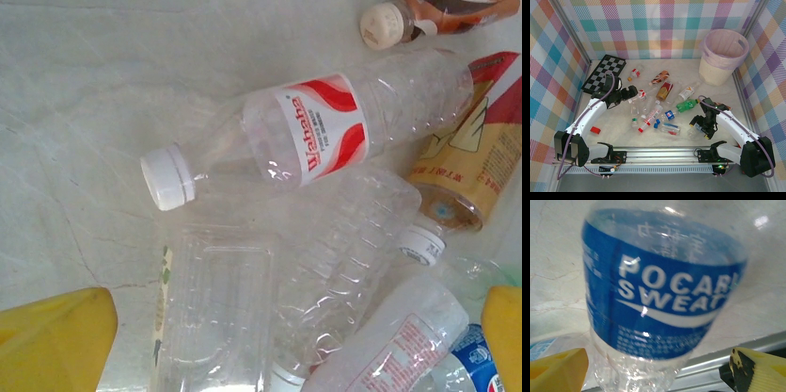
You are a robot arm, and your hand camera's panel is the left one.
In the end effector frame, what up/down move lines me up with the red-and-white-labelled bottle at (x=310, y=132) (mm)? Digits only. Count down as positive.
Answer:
-2
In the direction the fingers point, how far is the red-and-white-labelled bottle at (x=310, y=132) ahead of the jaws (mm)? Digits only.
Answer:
117
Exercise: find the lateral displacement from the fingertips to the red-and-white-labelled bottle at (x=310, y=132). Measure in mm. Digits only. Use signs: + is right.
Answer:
8
